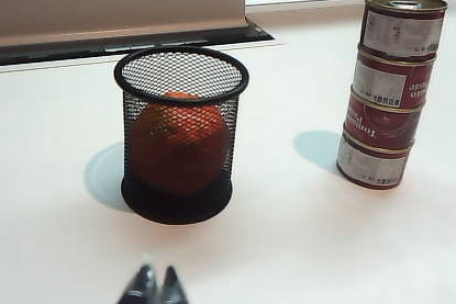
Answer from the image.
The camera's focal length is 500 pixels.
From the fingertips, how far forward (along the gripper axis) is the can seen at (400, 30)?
245 millimetres
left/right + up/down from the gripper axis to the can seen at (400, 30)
right 137 millimetres; down 48 millimetres
